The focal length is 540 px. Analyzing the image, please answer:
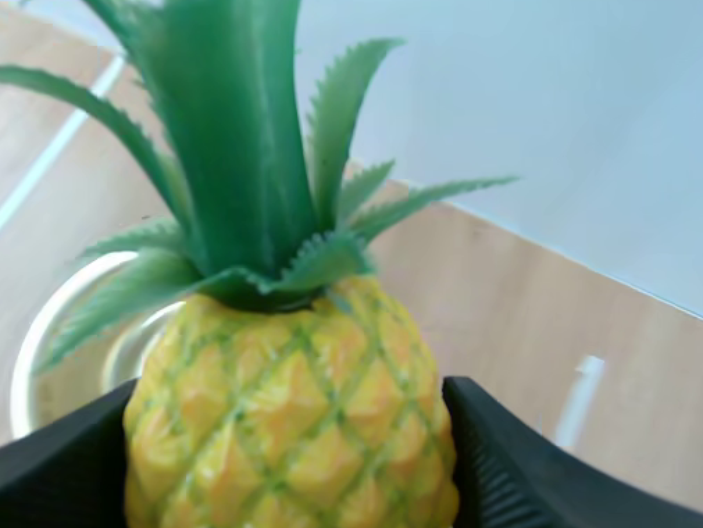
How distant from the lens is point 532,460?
0.08 metres

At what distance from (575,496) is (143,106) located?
18.43 inches

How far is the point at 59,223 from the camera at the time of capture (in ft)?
1.41

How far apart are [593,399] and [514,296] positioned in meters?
0.09

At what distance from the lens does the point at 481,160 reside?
342 mm

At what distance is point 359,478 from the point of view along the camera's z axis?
83 mm

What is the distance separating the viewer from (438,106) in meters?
0.32

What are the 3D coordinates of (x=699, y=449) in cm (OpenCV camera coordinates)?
(22.3, 11.9, 33.8)

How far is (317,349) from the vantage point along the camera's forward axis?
0.09m

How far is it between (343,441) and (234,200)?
4.1 centimetres

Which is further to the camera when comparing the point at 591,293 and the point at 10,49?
the point at 10,49

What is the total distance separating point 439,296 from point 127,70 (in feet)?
1.09

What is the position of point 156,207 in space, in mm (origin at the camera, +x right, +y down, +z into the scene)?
(-153, -45, 427)

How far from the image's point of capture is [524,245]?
0.39 m

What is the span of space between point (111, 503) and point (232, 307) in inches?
1.59

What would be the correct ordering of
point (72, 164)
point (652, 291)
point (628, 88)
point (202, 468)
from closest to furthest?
point (202, 468), point (628, 88), point (652, 291), point (72, 164)

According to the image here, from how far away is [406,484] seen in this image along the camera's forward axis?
8.8 centimetres

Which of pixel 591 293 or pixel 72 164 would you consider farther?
pixel 72 164

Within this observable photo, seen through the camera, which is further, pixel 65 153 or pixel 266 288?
pixel 65 153

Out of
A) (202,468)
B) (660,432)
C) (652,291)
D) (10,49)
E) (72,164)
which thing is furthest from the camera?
(10,49)

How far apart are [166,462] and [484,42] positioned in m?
0.23

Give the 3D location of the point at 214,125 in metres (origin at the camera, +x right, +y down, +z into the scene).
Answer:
(-0.020, -0.020, 0.077)

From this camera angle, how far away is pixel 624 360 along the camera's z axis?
0.36 metres
